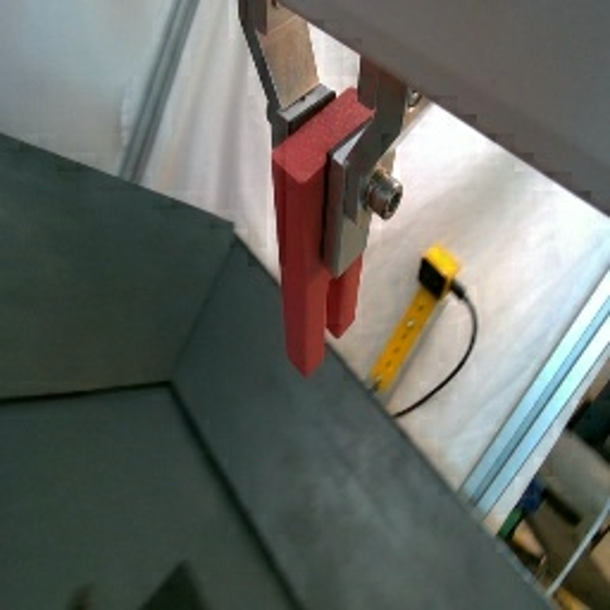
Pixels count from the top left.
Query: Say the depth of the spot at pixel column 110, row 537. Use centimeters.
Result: 35
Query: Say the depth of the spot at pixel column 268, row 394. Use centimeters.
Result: 52
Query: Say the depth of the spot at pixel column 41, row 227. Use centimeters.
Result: 41
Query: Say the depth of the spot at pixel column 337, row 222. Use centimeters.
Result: 12
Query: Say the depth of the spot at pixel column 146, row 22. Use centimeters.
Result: 88
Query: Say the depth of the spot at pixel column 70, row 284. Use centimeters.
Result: 43
